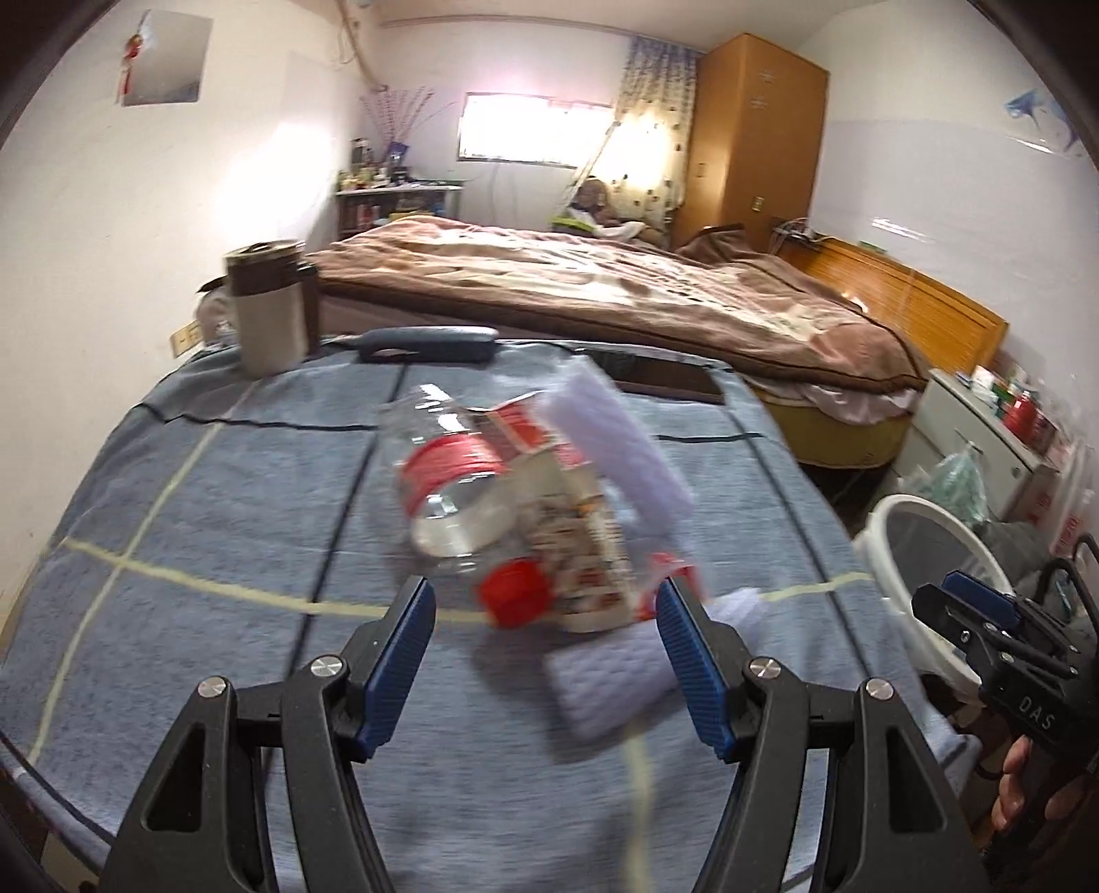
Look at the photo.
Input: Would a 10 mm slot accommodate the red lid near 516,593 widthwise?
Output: No.
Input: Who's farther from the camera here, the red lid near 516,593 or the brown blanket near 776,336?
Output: The brown blanket.
